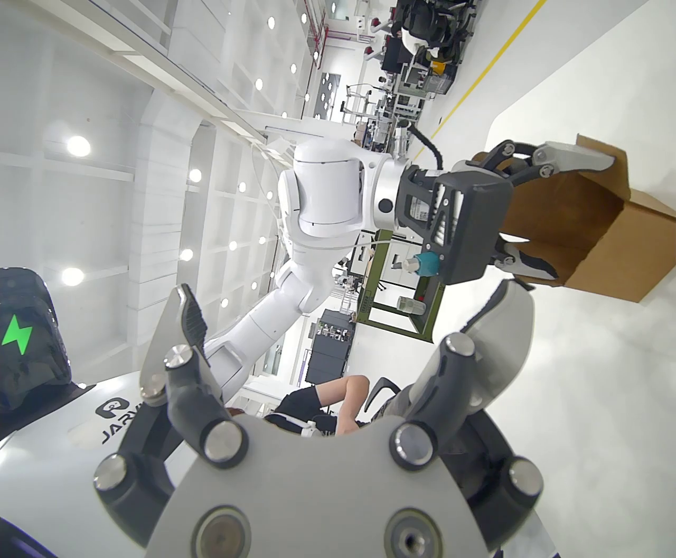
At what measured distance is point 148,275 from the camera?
13.131 feet

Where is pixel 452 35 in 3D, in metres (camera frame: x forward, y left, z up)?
(3.068, -1.660, 3.090)

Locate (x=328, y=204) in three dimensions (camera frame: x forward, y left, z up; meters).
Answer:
(0.282, 0.000, 0.073)

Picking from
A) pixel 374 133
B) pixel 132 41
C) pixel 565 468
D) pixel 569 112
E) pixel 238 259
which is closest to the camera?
pixel 565 468

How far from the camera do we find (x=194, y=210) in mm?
4551

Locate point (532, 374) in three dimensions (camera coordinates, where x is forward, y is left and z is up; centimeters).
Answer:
(33.0, -28.4, -14.4)

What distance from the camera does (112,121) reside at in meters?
3.204

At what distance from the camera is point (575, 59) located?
0.323 m

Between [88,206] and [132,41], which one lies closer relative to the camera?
[132,41]

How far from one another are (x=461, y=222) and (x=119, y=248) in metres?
4.831

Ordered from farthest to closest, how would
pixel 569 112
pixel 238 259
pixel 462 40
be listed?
pixel 238 259 → pixel 462 40 → pixel 569 112

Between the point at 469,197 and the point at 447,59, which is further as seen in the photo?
the point at 447,59

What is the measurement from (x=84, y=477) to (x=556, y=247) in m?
0.543

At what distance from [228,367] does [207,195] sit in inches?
190.75

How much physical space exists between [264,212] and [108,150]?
350.0 centimetres

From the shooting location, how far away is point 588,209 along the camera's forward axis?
9.37 inches

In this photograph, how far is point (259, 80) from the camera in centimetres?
502.2

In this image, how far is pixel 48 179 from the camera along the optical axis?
2765 millimetres

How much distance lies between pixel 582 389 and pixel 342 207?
1.093 ft

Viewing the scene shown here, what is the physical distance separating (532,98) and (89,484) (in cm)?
83.2

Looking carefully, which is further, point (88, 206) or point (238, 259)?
point (238, 259)

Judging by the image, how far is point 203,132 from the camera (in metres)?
4.407

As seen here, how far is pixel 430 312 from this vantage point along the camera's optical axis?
1205 millimetres
